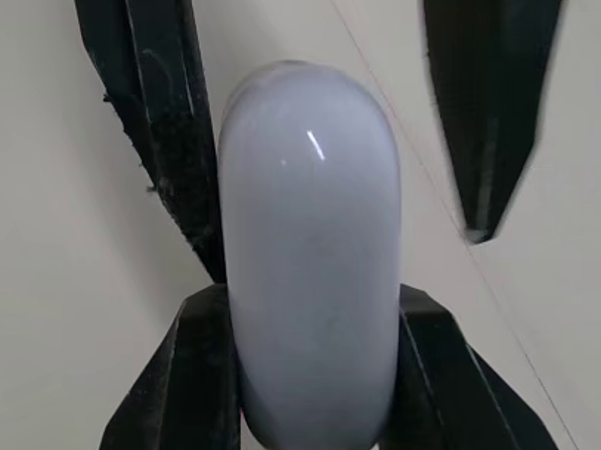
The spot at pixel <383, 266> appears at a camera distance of 3 in.
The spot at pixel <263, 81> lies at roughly 3 in from the camera.
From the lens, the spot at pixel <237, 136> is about 3 in away.
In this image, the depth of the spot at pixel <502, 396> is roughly 3 in.
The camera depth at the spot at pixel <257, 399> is 3 in.
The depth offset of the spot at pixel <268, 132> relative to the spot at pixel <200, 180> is -1 in.
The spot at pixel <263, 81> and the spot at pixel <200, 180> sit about 1 in from each other.
